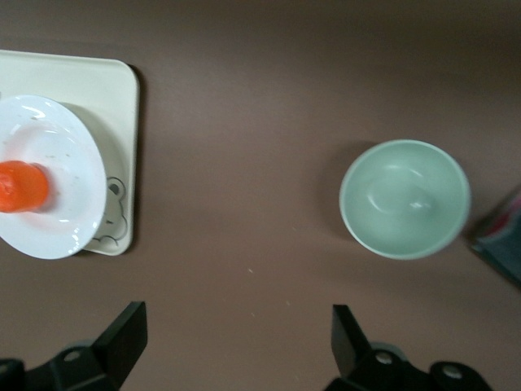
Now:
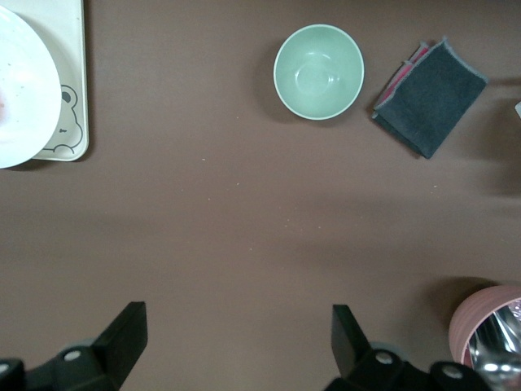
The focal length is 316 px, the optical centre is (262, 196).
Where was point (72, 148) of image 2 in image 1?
[117, 241]
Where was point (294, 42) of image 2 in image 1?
[372, 158]
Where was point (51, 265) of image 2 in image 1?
hidden
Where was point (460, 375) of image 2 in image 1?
on the gripper
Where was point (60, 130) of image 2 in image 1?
[107, 222]
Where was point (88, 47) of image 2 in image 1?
[140, 140]
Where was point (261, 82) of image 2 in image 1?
[327, 191]
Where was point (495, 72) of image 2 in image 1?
out of view
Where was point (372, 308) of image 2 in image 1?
out of view
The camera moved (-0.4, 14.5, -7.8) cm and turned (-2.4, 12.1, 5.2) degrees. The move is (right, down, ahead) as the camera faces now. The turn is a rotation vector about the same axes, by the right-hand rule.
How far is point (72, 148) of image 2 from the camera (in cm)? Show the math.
Match in image 1: (117, 241)
Lens distortion: small
Without the rotation = (117, 241) rotated by (2.4, -12.1, -5.2) degrees = (32, 250)
Parallax in y = 250 − 148 = 102 px
Pixels from centre = 250 − 196 = 54 px
Depth = (focal length × move down − pixels from centre × move ahead) / parallax = (316 × 14.5 − 54 × (-7.8)) / 102 = (4582 − (-421.2)) / 102 = 5003.2 / 102 = 49.1 cm
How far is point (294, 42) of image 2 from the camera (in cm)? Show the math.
Match in image 1: (372, 158)
Lens distortion: small
Without the rotation = (372, 158) rotated by (2.4, -12.1, -5.2) degrees = (298, 140)
Parallax in y = 140 − 42 = 98 px
Pixels from centre = 140 − 196 = -56 px
Depth = (focal length × move down − pixels from centre × move ahead) / parallax = (316 × 14.5 − (-56) × (-7.8)) / 98 = (4582 − 436.8) / 98 = 4145.2 / 98 = 42.3 cm
